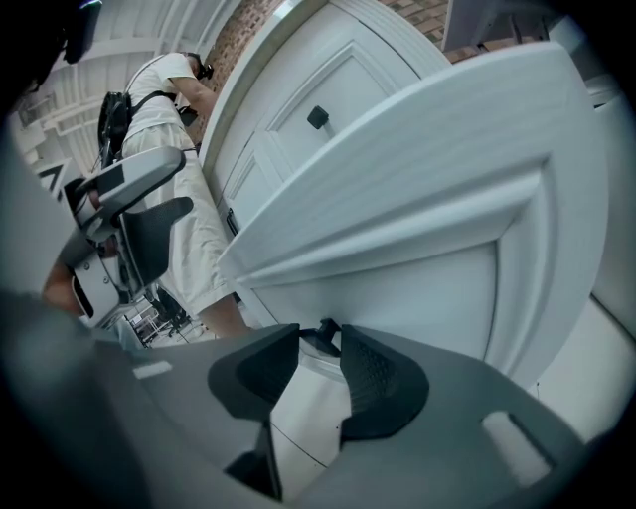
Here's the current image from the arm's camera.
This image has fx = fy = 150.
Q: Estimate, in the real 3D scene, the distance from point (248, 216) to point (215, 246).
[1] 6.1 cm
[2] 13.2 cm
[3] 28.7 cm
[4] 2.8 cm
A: [2]
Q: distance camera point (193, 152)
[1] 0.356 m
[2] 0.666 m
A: [1]
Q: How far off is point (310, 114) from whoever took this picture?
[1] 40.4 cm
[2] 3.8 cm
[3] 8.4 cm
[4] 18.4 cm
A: [4]
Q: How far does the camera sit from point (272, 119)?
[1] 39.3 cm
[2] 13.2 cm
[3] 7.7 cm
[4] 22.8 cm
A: [4]
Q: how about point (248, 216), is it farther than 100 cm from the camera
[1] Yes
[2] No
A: [2]
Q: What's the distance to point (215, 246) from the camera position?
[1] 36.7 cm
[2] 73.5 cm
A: [1]
